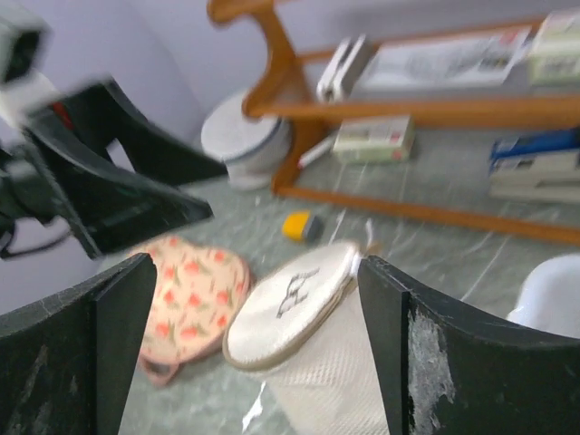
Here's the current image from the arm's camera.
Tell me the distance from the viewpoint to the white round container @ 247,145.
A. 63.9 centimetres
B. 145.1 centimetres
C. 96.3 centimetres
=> A. 63.9 centimetres
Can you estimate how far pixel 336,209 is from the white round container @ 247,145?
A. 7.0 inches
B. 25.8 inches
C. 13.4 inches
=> A. 7.0 inches
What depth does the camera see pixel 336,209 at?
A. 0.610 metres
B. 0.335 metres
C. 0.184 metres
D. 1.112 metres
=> A. 0.610 metres
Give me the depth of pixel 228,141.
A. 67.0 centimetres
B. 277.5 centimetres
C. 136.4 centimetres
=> A. 67.0 centimetres
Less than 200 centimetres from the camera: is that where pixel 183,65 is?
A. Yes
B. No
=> A. Yes
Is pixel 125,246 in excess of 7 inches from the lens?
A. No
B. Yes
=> B. Yes
